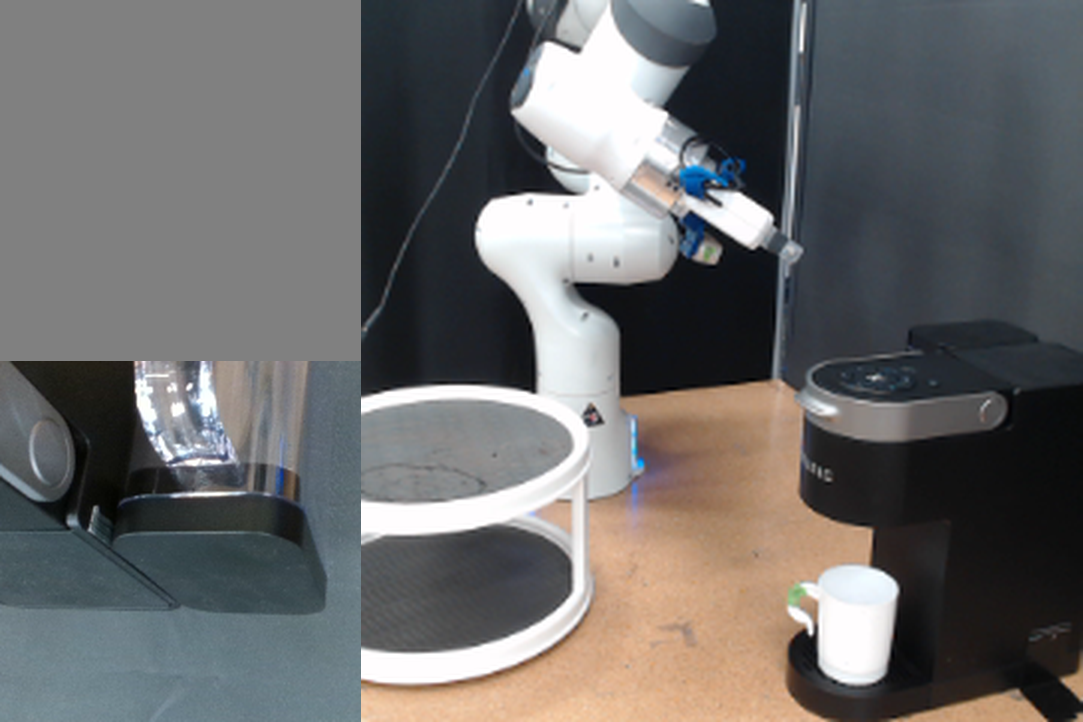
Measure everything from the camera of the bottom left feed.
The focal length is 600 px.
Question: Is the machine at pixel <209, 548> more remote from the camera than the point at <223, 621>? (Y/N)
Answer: N

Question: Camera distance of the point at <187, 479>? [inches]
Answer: roughly 9.0 in

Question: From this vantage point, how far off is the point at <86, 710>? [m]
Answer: roughly 0.445 m

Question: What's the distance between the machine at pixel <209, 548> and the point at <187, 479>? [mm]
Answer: roughly 29 mm

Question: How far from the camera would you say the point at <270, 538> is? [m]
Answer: roughly 0.219 m

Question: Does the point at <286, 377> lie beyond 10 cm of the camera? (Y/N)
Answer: Y

